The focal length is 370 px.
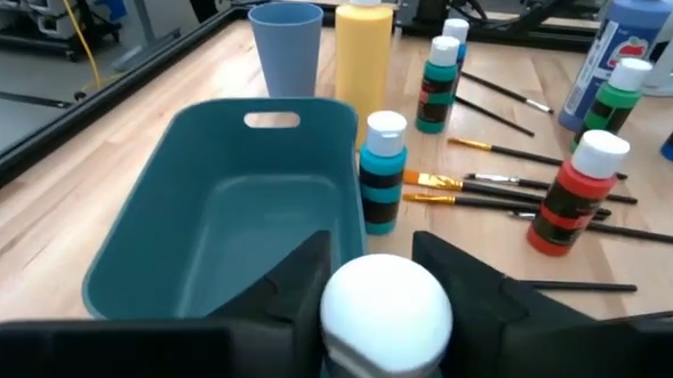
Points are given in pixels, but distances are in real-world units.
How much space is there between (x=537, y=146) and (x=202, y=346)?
1.436 feet

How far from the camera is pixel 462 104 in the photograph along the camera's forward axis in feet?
1.53

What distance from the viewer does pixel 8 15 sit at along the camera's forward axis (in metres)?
2.52

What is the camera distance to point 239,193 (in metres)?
0.34

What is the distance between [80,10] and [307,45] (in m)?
3.00

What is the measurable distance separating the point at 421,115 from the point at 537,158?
0.13 m

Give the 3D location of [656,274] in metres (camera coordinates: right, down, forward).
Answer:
(0.244, 0.065, 0.277)

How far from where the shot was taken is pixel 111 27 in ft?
9.14

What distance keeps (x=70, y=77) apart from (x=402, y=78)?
2684mm

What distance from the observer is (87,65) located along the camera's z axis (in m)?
2.52

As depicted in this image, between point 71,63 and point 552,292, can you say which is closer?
point 552,292

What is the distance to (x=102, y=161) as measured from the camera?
0.37m

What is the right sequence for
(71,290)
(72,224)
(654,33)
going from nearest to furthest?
(71,290) < (72,224) < (654,33)

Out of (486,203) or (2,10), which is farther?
(2,10)

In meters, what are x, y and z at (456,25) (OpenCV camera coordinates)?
(0.131, -0.178, 0.397)

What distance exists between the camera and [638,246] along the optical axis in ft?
0.98

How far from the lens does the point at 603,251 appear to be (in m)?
0.29

